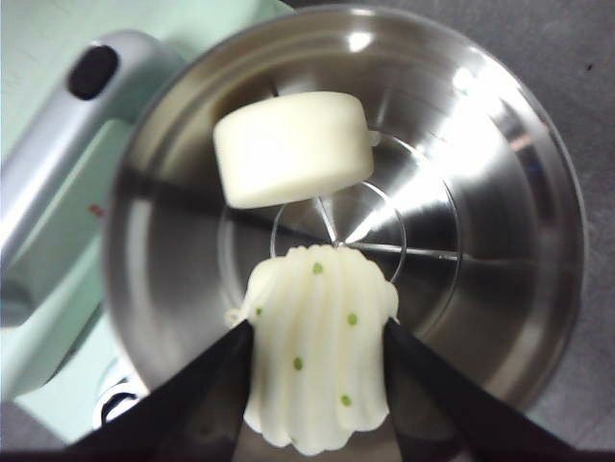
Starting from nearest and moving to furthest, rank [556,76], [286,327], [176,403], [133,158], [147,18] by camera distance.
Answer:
[176,403]
[286,327]
[133,158]
[147,18]
[556,76]

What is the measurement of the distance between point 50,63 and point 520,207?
220mm

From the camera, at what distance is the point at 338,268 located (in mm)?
124

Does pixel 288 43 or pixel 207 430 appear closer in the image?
pixel 207 430

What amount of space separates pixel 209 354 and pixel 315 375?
1.11 inches

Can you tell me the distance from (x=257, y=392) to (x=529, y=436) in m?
0.066

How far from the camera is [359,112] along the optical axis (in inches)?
6.67

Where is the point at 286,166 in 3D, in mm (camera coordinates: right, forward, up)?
(-10, 159, 23)

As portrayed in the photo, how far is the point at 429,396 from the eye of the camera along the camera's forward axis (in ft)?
0.268

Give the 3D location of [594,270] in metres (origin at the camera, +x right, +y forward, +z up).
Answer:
(0.173, 0.270, -0.026)

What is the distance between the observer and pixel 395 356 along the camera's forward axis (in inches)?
4.01

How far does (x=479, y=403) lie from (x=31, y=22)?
0.254m

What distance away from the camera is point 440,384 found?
85mm

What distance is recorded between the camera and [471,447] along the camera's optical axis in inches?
2.62

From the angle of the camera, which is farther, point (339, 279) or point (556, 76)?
point (556, 76)

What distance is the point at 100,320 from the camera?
0.234 metres

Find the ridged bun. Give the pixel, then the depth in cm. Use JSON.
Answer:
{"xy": [320, 346], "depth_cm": 11.2}

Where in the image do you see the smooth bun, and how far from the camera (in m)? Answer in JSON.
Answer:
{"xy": [292, 146], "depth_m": 0.158}

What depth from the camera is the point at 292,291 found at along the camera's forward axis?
12.0 centimetres
